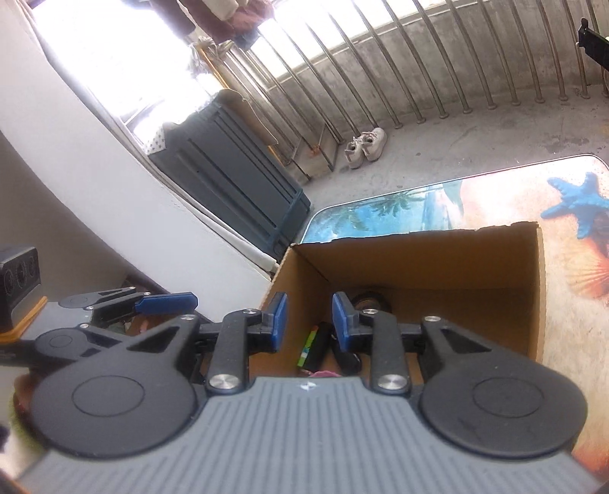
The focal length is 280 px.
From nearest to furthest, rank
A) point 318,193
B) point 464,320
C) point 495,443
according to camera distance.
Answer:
point 495,443, point 464,320, point 318,193

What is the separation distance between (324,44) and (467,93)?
2.831 ft

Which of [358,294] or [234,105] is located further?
[234,105]

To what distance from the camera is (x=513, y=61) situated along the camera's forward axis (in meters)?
0.950

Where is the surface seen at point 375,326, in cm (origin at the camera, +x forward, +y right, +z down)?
(8.8, 2.2, 3.1)

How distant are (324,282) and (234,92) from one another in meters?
1.089

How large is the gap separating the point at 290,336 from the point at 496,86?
1.578 meters

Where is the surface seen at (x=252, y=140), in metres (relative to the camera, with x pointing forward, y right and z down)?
(1.307, -0.269, -0.450)

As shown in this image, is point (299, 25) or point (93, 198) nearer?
point (93, 198)

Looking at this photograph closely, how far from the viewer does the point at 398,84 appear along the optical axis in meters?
1.429

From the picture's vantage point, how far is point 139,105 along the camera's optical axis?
146.1cm

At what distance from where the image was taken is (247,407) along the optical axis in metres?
0.048

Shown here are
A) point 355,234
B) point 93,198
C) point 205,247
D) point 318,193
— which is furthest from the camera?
point 318,193

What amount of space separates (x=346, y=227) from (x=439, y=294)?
0.821 feet

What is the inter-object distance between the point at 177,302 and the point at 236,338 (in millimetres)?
190

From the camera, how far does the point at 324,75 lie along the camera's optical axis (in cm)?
158.4

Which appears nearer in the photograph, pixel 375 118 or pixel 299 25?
pixel 299 25

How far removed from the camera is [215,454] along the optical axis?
3.6 cm

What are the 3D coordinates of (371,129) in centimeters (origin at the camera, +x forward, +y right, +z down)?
(177.4, 41.9, -69.3)

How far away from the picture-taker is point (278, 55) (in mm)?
1551

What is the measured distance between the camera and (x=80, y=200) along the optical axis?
697 mm

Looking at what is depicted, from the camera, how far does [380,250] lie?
12.96 inches

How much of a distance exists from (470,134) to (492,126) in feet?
0.433
